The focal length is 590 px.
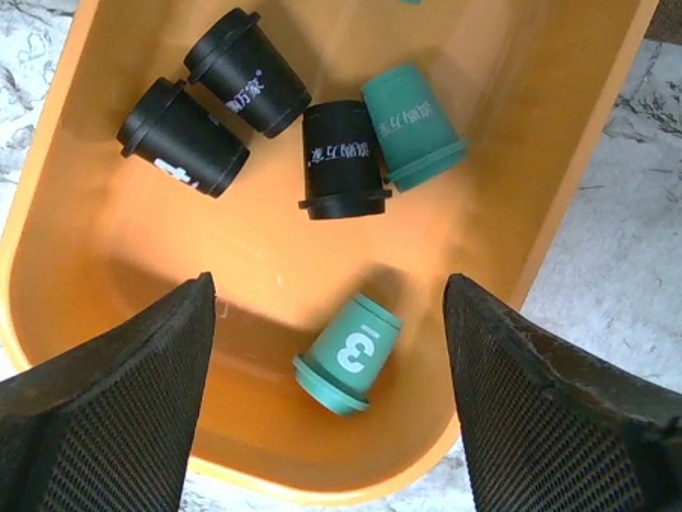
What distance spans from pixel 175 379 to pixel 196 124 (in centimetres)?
12.7

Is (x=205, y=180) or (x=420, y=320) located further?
(x=420, y=320)

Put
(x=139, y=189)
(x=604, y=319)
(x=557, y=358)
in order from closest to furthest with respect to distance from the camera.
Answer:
1. (x=557, y=358)
2. (x=139, y=189)
3. (x=604, y=319)

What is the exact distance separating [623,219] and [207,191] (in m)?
0.180

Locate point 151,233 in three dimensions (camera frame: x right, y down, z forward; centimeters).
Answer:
(-7.9, -1.0, 24.8)

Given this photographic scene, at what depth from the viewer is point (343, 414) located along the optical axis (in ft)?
0.788

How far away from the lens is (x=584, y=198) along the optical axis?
0.850ft

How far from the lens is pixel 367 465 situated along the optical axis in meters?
0.217

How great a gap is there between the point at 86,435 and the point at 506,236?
0.558 feet

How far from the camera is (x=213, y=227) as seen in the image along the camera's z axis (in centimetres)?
24.9

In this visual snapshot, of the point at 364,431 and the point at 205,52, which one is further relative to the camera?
the point at 364,431

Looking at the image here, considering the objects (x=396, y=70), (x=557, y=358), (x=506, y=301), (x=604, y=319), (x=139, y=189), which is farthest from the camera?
(x=604, y=319)

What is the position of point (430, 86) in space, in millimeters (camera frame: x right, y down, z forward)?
(37, -70, 241)

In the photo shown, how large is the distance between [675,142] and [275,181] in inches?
6.89

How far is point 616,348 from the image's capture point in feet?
0.899

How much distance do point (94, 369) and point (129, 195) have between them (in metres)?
0.167

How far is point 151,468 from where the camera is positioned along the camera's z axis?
0.100 m

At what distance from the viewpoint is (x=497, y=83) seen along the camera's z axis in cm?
24.2

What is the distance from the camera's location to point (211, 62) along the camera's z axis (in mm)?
204

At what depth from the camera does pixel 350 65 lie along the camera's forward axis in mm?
238

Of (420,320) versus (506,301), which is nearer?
(506,301)

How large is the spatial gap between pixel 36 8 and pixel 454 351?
215 millimetres

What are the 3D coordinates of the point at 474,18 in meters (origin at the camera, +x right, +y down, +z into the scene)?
(0.054, -0.097, 0.236)
